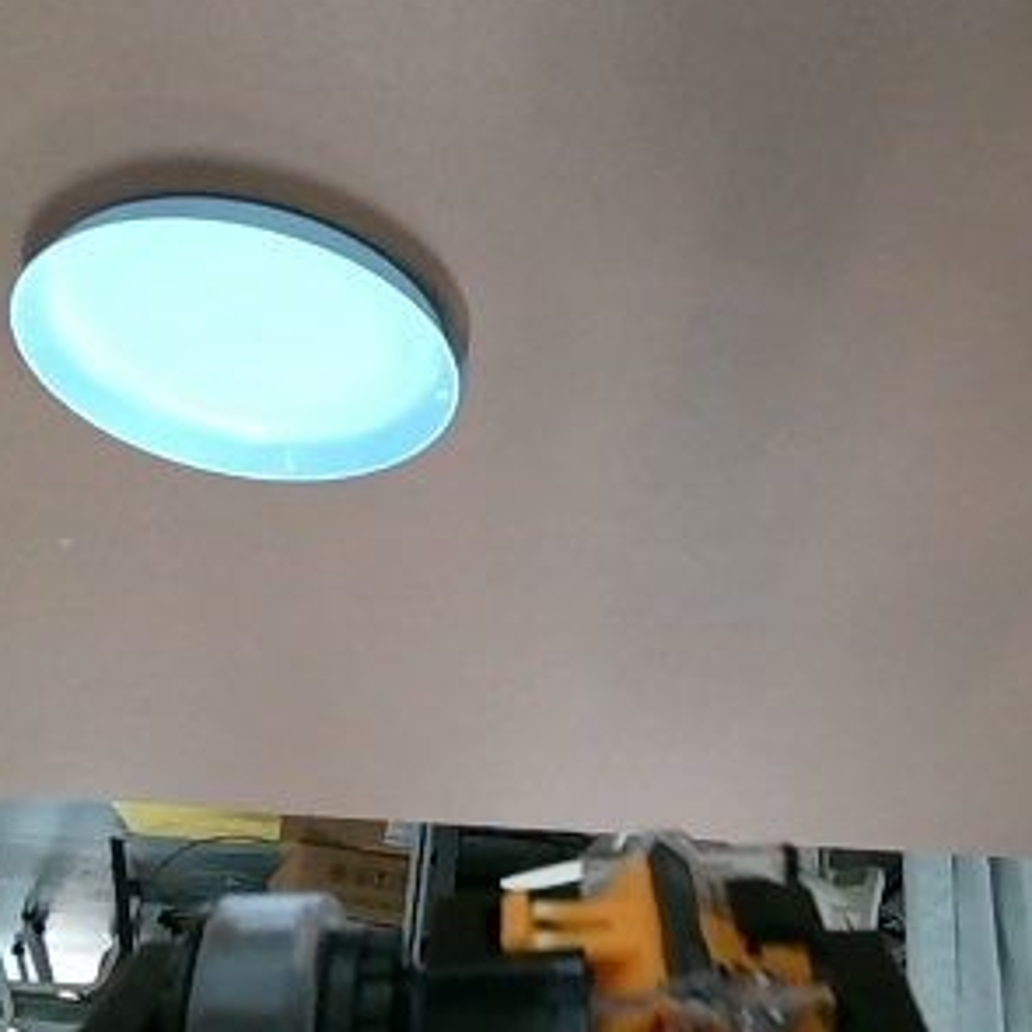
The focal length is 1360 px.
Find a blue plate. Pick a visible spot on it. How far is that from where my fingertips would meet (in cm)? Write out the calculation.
Where the fingertips would meet: at (516, 981), depth ≈ 16.4 cm
Blue plate: at (232, 334), depth ≈ 58.3 cm
Ahead = object depth - fingertip depth = 58.3 - 16.4 = 41.9 cm
Right of the fingertips ≈ -15.0 cm
Down from the fingertips ≈ -12.6 cm
Straight-line distance = sqrt(ahead^2 + right^2 + down^2) = sqrt(41.9^2 + (-15.0)^2 + (-12.6)^2) = 46.3 cm
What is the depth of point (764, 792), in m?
1.07
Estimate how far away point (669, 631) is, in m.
0.83
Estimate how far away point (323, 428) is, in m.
0.64
